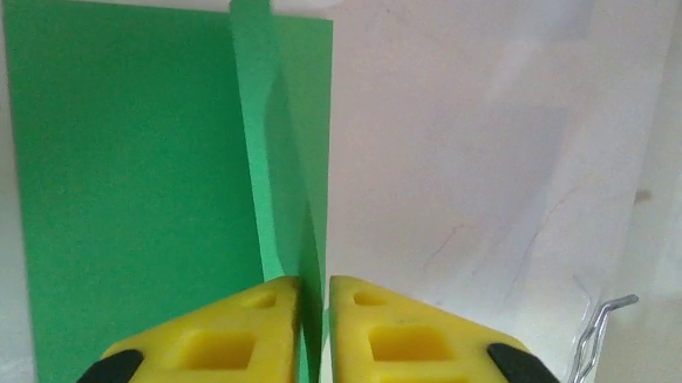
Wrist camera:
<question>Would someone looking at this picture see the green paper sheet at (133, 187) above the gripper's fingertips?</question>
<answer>Yes.</answer>
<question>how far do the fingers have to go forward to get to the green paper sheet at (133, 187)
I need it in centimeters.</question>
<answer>Roughly 3.3 cm ahead of the tips.</answer>
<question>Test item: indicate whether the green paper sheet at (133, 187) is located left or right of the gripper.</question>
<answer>The green paper sheet at (133, 187)? left.</answer>
